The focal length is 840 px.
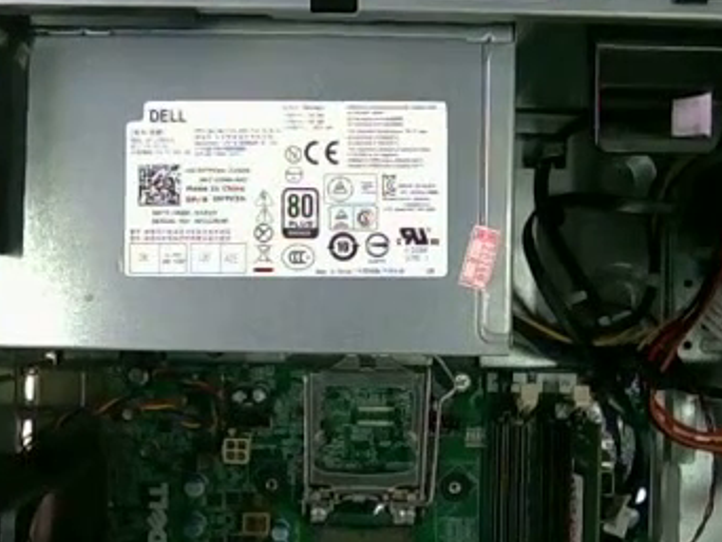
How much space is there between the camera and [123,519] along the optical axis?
331 mm

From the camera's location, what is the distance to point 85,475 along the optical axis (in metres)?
0.262

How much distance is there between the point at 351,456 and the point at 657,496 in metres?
0.130

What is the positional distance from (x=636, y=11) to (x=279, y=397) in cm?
20.2

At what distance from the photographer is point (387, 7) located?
0.649ft

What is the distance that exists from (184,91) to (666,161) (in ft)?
0.758

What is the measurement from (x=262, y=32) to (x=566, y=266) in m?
0.193

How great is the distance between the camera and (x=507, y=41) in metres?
0.208

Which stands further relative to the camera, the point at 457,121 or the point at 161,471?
the point at 161,471

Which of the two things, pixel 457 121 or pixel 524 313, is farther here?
pixel 524 313

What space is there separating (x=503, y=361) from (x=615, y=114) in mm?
157

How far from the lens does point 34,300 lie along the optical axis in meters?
0.196

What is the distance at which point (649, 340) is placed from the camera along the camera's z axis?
0.317 metres

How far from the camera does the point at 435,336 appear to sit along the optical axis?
7.96 inches

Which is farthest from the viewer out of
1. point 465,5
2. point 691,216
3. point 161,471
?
point 691,216

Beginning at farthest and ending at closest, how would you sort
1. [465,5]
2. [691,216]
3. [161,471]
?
1. [691,216]
2. [161,471]
3. [465,5]

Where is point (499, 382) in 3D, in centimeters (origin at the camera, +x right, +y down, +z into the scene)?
(5.6, 4.6, 34.5)

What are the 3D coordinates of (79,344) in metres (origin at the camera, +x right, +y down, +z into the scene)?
(-0.068, 0.018, 0.196)

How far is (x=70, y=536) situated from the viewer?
0.841 feet

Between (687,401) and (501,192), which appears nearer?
(501,192)

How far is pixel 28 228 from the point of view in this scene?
197 mm

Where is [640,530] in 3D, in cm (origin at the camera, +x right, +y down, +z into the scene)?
(11.4, 10.6, 34.1)

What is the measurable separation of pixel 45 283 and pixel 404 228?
8.7cm
